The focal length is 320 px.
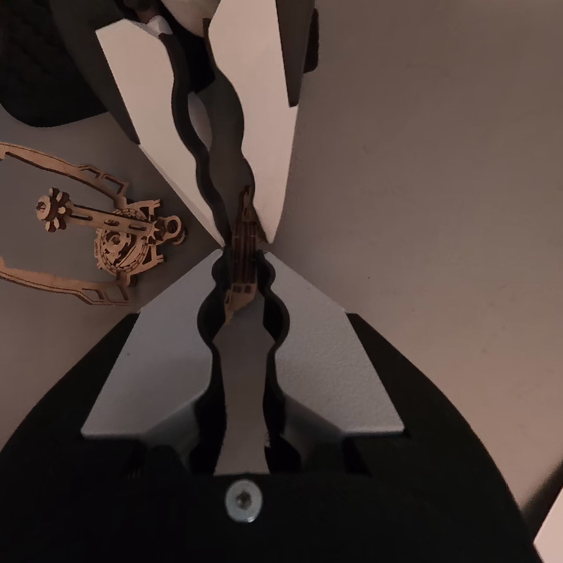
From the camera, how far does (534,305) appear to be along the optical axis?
0.502 feet

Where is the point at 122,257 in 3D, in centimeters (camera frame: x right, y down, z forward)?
(-9.5, -1.5, 17.9)

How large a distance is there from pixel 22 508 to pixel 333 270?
0.480ft

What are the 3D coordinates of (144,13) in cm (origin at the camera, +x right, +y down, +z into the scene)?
(-5.5, -10.6, 12.0)

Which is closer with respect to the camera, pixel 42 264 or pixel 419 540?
pixel 419 540

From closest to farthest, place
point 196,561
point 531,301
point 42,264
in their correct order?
point 196,561
point 531,301
point 42,264

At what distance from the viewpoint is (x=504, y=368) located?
153 millimetres

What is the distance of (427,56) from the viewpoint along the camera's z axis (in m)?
0.170

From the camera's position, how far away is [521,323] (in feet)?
0.503

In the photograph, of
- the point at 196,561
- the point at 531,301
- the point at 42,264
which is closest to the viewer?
the point at 196,561

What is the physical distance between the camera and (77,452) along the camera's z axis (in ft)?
0.188

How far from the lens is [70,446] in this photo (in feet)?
0.190

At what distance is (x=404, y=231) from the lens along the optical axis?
166 mm

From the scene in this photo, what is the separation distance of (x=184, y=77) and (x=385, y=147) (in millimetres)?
103

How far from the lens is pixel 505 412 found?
152mm

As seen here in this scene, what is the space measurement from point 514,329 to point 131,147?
0.235 metres

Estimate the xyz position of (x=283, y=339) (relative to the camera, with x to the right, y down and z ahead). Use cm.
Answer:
(0.0, 1.5, 8.6)

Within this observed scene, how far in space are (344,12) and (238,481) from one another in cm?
22.7

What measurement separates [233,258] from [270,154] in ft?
0.163

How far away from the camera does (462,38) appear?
16.8cm

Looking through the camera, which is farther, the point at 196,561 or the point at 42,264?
the point at 42,264

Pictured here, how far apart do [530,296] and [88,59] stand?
0.680ft
